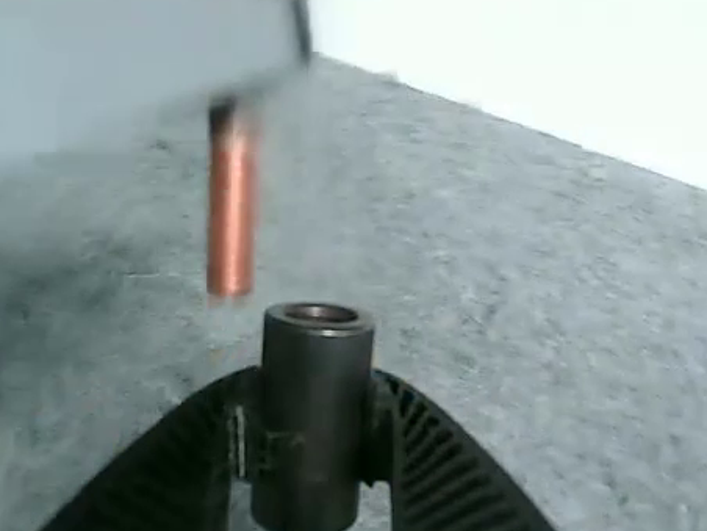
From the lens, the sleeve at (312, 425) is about 12 cm away.
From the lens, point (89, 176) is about 35 cm away.
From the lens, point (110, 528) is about 8 cm away.
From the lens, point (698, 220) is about 39 cm away.
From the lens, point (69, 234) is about 32 cm away.
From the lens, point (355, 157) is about 40 cm away.
